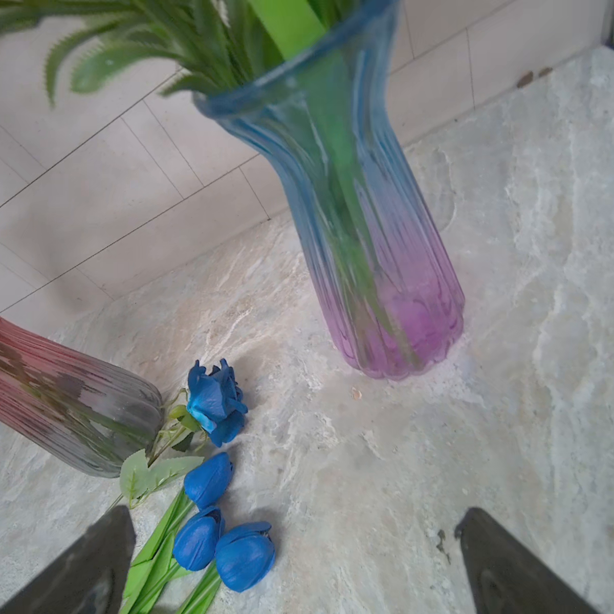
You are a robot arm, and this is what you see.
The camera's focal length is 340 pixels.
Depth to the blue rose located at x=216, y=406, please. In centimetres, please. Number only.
30.1

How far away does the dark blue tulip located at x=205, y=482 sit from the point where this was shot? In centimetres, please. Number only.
28.9

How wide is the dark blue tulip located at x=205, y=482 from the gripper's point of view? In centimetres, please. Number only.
2.9

